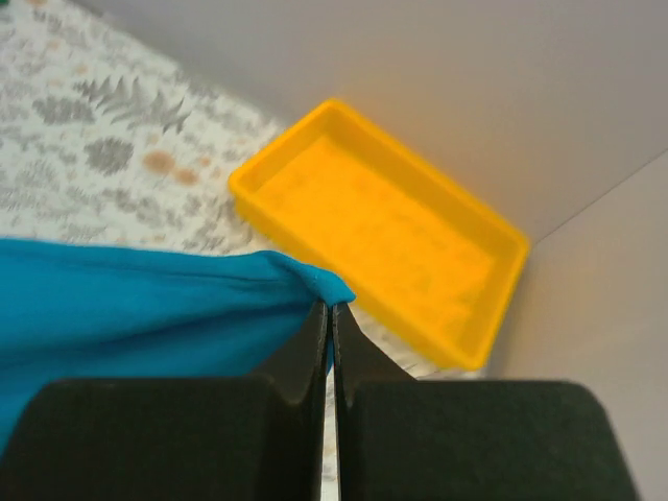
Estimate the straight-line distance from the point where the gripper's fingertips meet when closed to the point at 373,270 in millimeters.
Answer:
416

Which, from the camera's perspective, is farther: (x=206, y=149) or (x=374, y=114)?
(x=374, y=114)

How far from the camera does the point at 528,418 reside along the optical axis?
0.105 ft

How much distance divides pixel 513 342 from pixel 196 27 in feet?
2.161

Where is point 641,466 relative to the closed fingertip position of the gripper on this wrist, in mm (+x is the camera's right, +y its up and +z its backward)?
(244, -147, -171)

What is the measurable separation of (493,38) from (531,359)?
392mm

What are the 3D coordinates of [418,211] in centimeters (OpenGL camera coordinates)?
(13.2, 6.9, -64.6)

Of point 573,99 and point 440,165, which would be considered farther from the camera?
point 440,165

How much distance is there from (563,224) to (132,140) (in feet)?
2.076

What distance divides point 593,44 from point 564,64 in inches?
1.27

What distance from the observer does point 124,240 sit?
1.550 ft

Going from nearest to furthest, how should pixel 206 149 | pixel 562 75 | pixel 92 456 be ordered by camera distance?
pixel 92 456 < pixel 562 75 < pixel 206 149

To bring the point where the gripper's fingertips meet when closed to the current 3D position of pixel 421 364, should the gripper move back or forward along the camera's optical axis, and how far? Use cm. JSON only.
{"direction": "forward", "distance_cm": 36.6}

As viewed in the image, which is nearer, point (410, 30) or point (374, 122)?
point (410, 30)

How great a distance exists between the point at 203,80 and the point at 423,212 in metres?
0.405

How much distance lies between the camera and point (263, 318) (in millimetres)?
153

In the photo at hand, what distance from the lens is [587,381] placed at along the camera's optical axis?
41.2 cm

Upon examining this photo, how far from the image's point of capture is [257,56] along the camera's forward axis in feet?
2.034

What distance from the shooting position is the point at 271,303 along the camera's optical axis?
0.153 m

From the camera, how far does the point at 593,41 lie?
1.455 feet

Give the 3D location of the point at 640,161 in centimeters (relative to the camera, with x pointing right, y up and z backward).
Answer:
(38.7, 11.9, -51.2)

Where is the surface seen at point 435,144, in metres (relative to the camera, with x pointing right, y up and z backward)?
(0.151, 0.165, -0.611)

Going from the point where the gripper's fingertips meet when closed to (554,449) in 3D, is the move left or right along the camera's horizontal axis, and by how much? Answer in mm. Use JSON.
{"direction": "right", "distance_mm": 18}

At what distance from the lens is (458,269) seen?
0.610 metres

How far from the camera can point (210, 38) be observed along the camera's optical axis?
62.7cm

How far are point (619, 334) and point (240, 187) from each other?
1.435ft

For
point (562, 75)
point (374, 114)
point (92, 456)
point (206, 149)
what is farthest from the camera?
point (374, 114)
